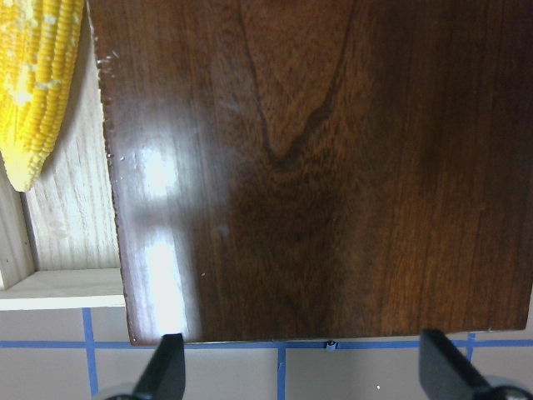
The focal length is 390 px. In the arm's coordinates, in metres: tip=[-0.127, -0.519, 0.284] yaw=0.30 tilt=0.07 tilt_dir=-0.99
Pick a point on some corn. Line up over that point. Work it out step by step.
Corn: pixel (39, 29)
Spot straight below the gripper: (287, 271)
Offset right in the image ≈ -0.153 m
Offset up in the image ≈ 0.153 m
Image right, in the arm's axes = (cos(yaw), sin(yaw)) = (cos(0.30), sin(0.30)) = (0.955, 0.296)
Image up, in the arm's axes = (-sin(yaw), cos(yaw)) = (-0.296, 0.955)
Move = offset right × image right + offset up × image up = -0.153 × (0.955, 0.296) + 0.153 × (-0.296, 0.955) = (-0.191, 0.101) m
New position = tip + move = (-0.127, -0.519) + (-0.191, 0.101) = (-0.318, -0.418) m
Distance to move = √((-0.191)² + 0.101²) = 0.216 m
Lined up before moving (within 0.02 m)? 0.216 ≥ 0.02, so no
